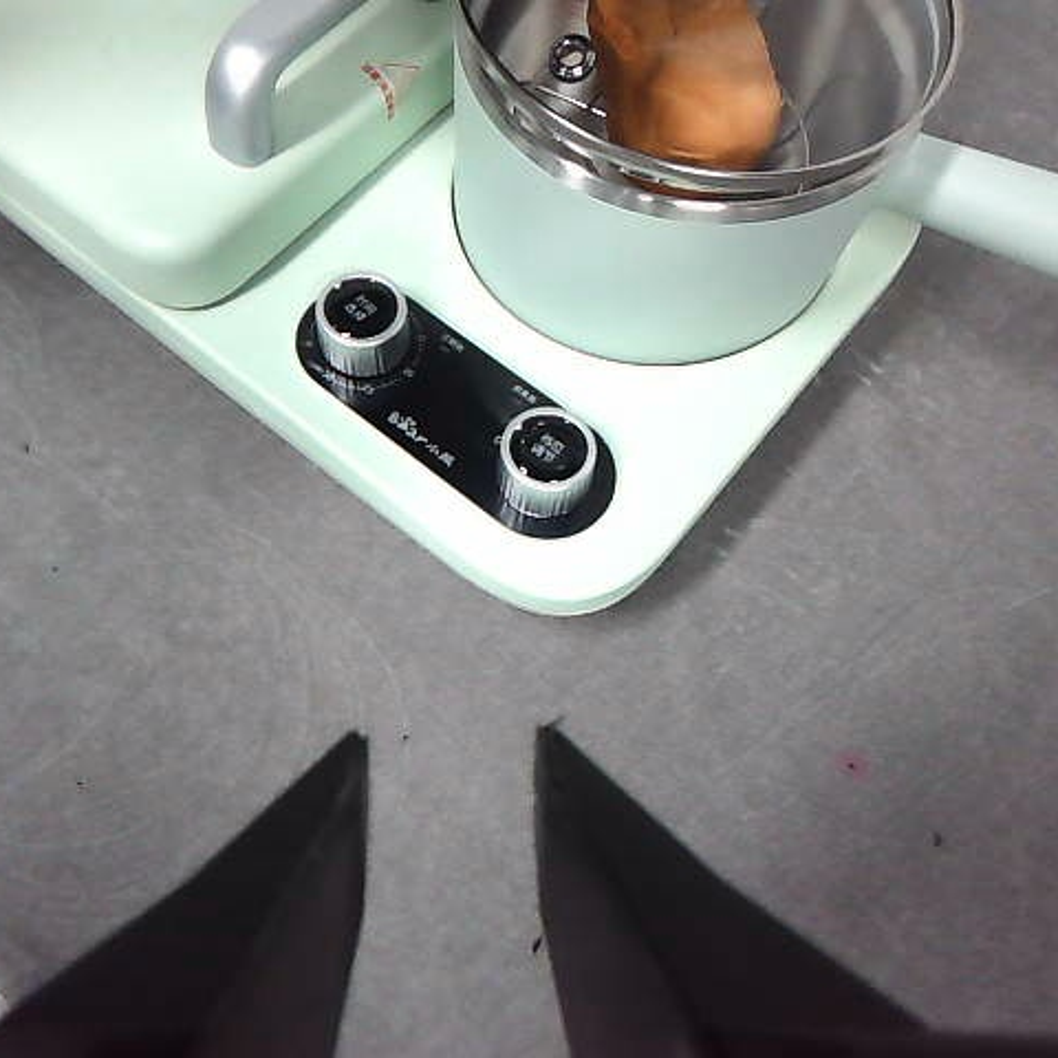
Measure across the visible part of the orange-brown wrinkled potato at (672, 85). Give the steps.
Physical size ~ 5.7 cm
Edges: (605, 85), (776, 85)
Size in pixels = 776 - 605 = 171 px
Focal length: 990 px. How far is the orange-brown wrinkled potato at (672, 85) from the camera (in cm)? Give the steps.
Depth = focal length * physical size / size in pixels = 990 * 5.7 / 171 = 33.0 cm
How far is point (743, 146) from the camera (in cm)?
32.4
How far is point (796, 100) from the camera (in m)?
0.36
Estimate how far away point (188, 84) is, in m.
0.37
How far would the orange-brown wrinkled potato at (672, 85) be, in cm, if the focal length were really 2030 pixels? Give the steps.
Depth = focal length * physical size / size in pixels = 2030 * 5.7 / 171 = 67.7 cm
